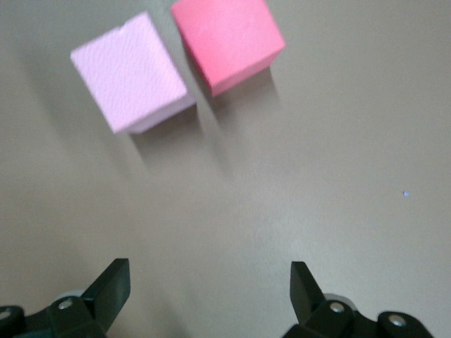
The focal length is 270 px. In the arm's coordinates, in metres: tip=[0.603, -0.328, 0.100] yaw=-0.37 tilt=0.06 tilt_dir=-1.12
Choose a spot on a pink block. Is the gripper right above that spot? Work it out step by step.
Pink block: pixel (133, 73)
Where the gripper would land: (212, 221)
Gap right in the image: about -0.051 m
Gap up in the image: about 0.126 m
Image right, in the arm's axes = (cos(yaw), sin(yaw)) = (cos(-0.37), sin(-0.37)) = (0.932, -0.362)
Image up, in the arm's axes = (-sin(yaw), cos(yaw)) = (0.362, 0.932)
Move = gap right * image right + gap up * image up = -0.051 * (0.932, -0.362) + 0.126 * (0.362, 0.932) = (-0.002, 0.136) m
Goal = tip + move = (0.603, -0.328) + (-0.002, 0.136) = (0.601, -0.192) m
Length of the move = sqrt((-0.002)^2 + 0.136^2) = 0.136 m
Lined up (within 0.02 m)? 0.136 >= 0.02, so no
